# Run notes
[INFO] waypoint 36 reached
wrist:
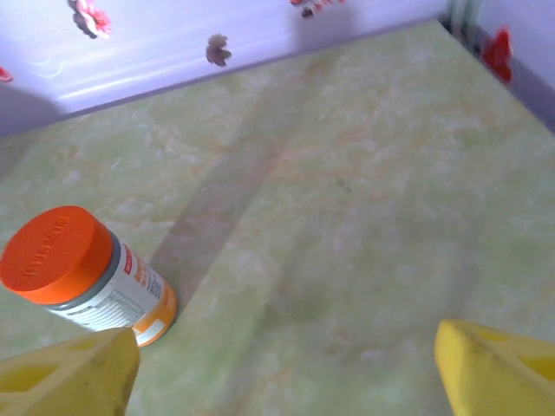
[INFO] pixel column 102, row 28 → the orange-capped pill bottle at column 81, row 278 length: 345mm
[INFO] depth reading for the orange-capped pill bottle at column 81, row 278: 169mm
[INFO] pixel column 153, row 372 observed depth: 232mm
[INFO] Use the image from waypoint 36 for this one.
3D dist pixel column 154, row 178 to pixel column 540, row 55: 423mm
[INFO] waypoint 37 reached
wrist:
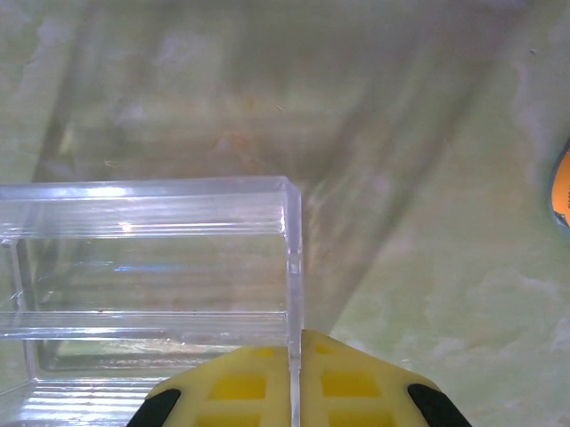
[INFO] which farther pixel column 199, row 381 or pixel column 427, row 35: pixel column 427, row 35
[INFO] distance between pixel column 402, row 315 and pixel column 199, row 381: 86mm
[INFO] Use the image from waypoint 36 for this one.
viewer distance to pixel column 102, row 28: 388mm
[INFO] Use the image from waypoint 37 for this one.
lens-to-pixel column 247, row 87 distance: 114mm
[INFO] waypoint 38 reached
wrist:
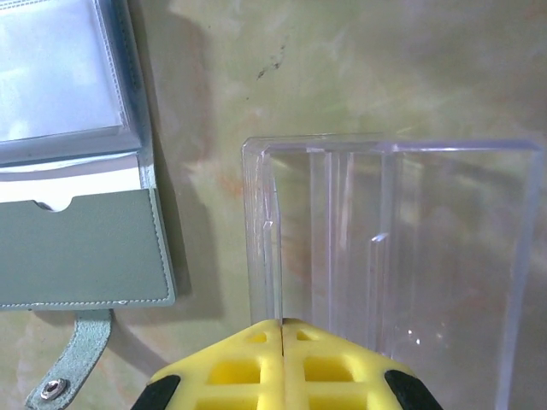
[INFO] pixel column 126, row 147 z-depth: 145mm
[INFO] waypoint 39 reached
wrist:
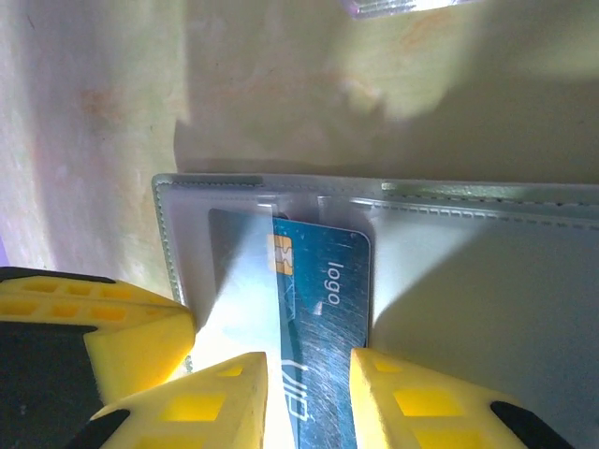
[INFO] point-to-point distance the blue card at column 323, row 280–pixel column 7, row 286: 107mm
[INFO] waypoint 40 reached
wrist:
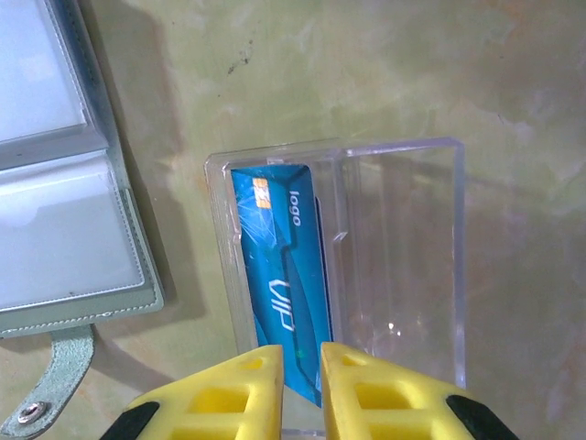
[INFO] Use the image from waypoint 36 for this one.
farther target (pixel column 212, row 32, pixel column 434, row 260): pixel column 212, row 32
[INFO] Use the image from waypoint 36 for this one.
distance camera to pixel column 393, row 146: 316mm
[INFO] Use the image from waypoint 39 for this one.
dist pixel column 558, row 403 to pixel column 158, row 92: 154mm
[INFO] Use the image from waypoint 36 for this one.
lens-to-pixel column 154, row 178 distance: 347mm
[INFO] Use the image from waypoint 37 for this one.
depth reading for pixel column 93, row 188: 119mm
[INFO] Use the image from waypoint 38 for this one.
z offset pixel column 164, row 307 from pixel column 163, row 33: 30mm
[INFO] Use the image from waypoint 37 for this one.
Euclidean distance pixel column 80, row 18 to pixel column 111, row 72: 19mm
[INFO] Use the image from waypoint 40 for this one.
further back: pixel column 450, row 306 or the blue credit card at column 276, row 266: pixel column 450, row 306
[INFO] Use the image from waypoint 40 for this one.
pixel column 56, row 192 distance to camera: 150mm
